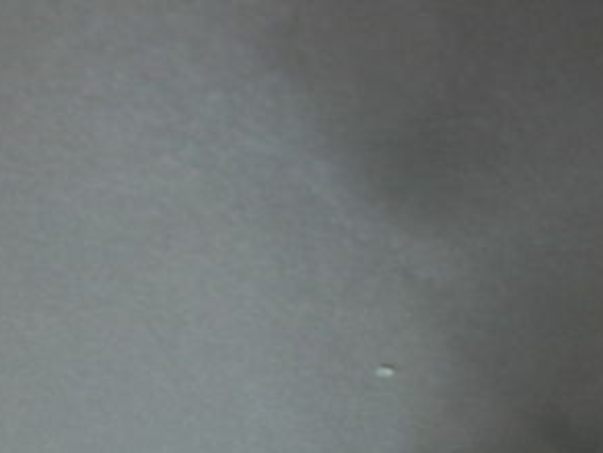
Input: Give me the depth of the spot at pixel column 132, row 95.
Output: 5.2 in
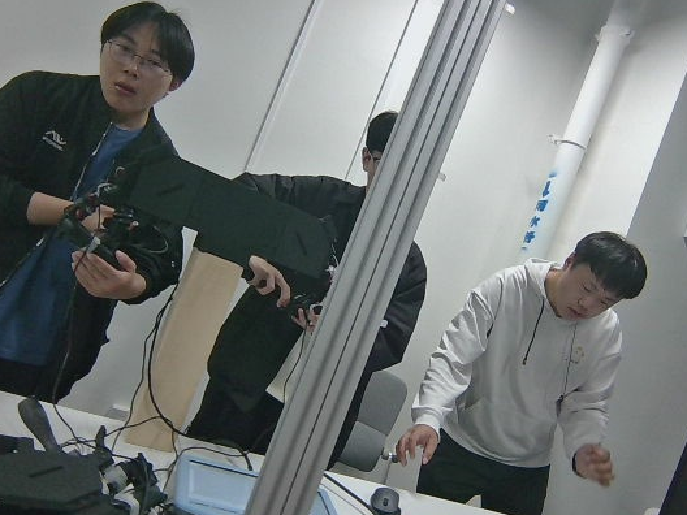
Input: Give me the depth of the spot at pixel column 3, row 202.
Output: 52.5 in
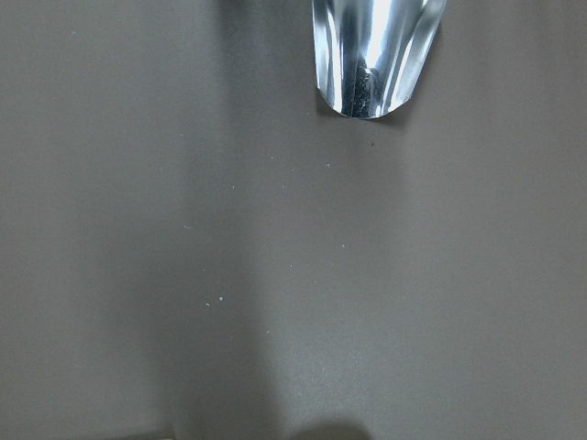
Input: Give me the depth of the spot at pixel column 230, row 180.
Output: 12.8 in
